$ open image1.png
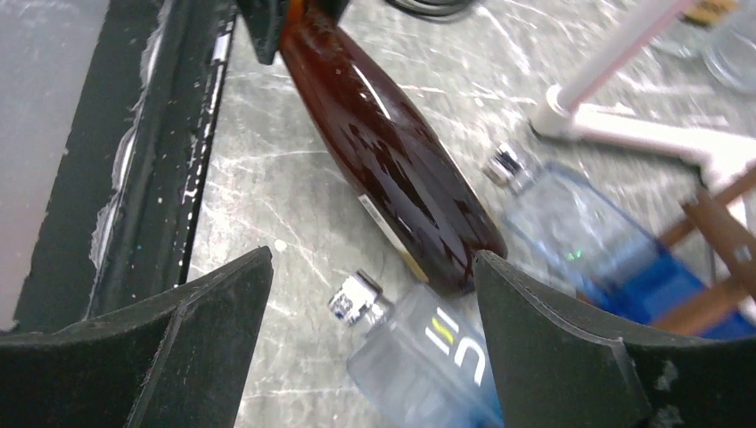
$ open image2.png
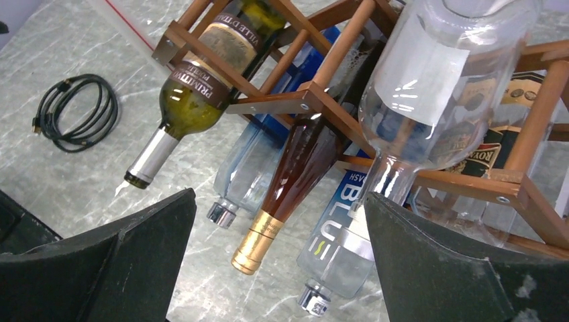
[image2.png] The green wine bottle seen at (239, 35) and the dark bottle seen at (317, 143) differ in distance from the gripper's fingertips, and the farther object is the green wine bottle.
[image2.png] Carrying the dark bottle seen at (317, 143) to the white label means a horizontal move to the right in the frame.
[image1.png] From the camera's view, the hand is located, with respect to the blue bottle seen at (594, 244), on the left.
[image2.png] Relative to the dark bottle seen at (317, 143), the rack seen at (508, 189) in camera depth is closer.
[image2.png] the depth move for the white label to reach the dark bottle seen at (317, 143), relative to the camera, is farther
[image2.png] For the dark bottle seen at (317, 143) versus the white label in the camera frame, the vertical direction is down.
